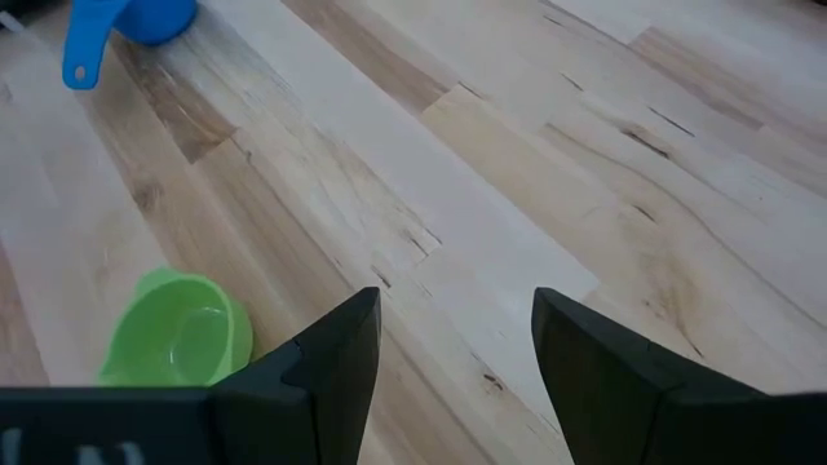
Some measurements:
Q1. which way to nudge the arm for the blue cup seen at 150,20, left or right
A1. left

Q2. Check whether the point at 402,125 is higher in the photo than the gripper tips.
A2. yes

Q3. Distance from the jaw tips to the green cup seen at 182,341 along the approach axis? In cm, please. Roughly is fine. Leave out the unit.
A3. 10

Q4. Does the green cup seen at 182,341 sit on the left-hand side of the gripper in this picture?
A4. yes

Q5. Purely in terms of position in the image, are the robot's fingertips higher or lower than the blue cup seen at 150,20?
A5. lower

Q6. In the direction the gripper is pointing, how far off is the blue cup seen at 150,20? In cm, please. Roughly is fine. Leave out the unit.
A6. 27

